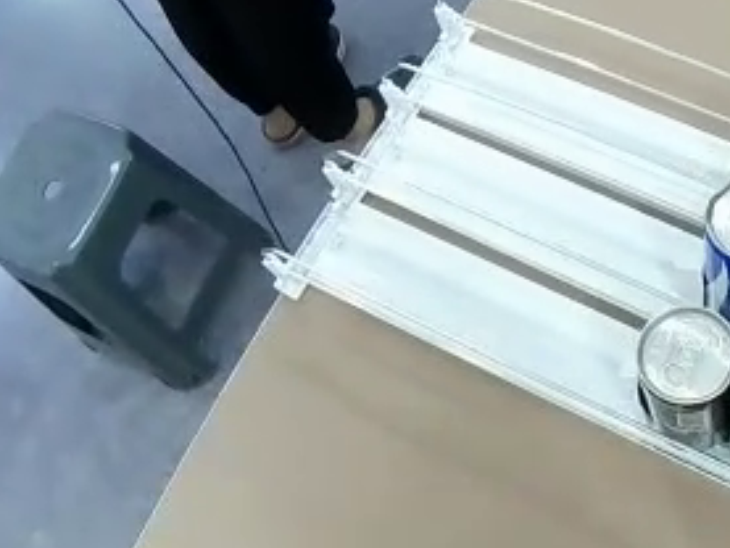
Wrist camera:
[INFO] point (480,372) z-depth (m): 0.606
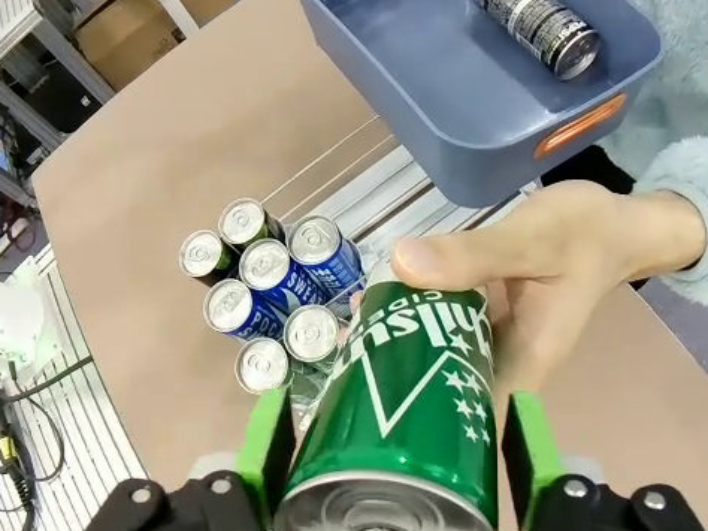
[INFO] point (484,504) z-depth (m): 0.094
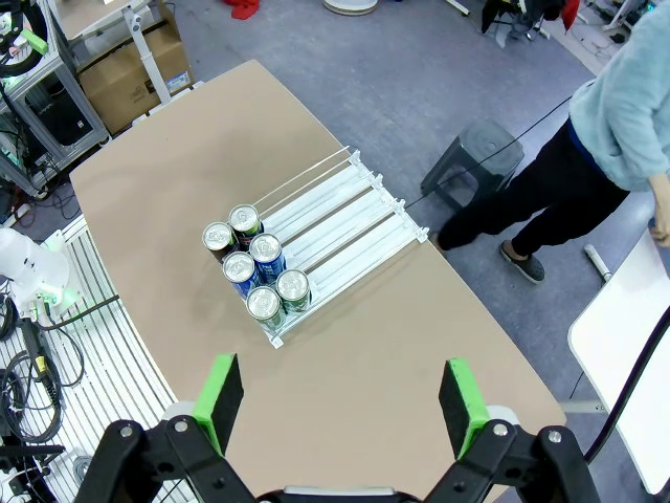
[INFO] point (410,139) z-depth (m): 1.921
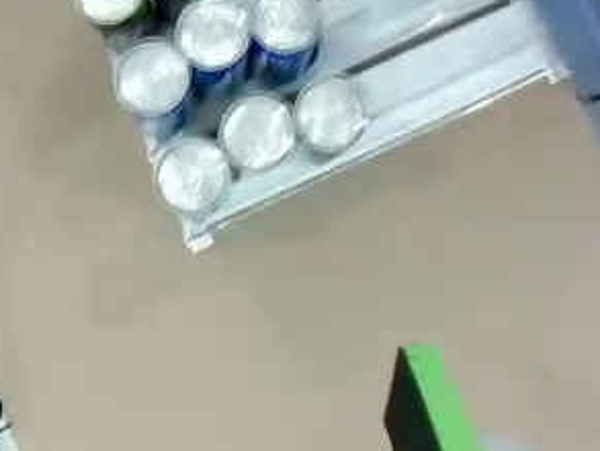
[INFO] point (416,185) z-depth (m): 0.644
